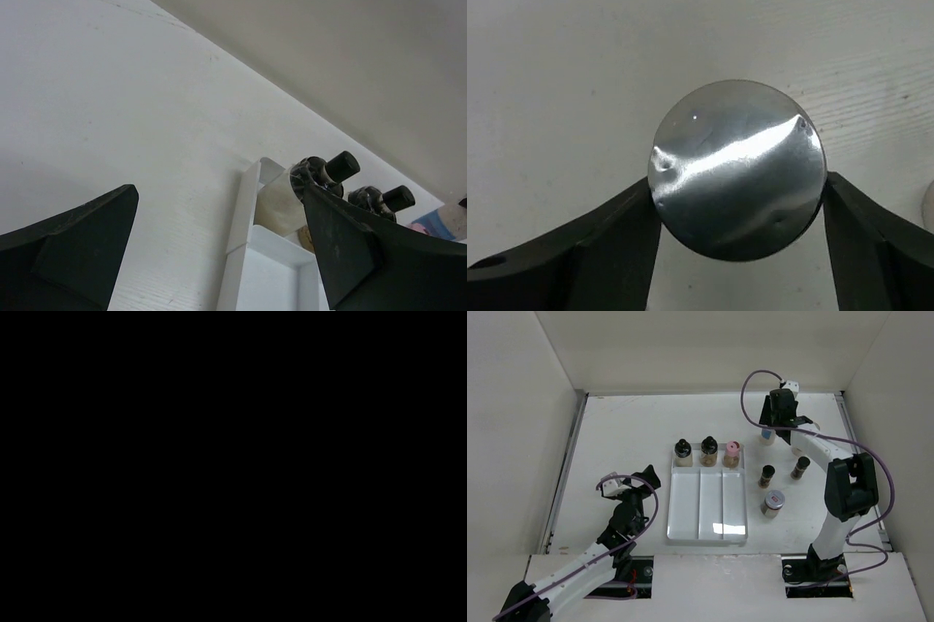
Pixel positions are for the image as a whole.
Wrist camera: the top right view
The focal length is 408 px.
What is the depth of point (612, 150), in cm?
28.5
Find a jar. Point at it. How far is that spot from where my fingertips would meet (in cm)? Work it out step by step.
Where the fingertips would meet: at (742, 183), depth ~ 14.9 cm
Jar: at (734, 163), depth ~ 12.5 cm
Ahead = object depth - fingertip depth = 12.5 - 14.9 = -2.4 cm
Right of the fingertips ~ -0.2 cm
Down from the fingertips ~ -0.9 cm
Distance = sqrt(ahead**2 + right**2 + down**2) = sqrt((-2.4)**2 + (-0.2)**2 + (-0.9)**2) = 2.6 cm
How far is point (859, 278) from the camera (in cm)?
9.3
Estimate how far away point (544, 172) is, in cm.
28.7
